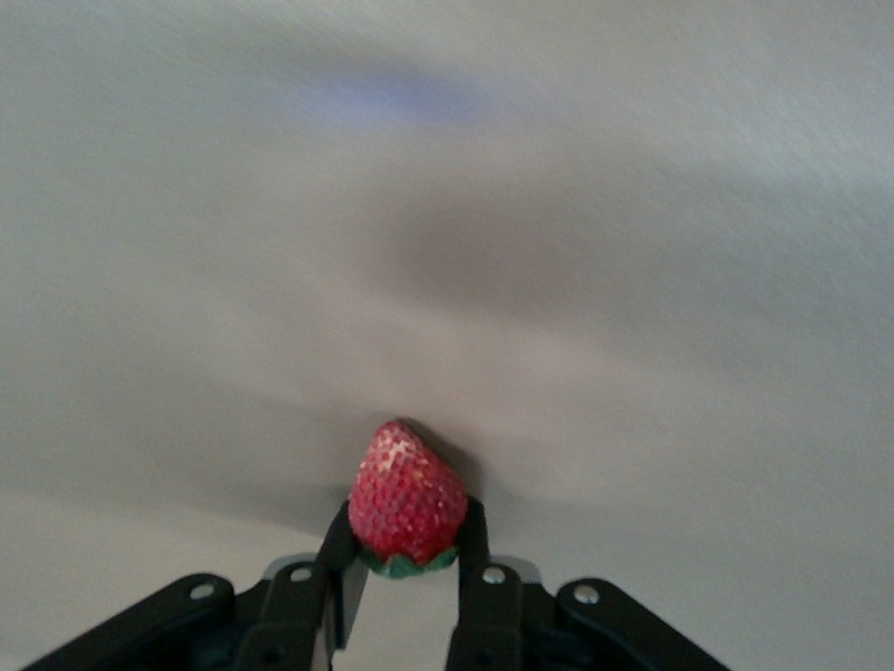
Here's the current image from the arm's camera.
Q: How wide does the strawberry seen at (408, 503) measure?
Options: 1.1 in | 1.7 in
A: 1.1 in
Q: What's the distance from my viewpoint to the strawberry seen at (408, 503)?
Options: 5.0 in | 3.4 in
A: 5.0 in
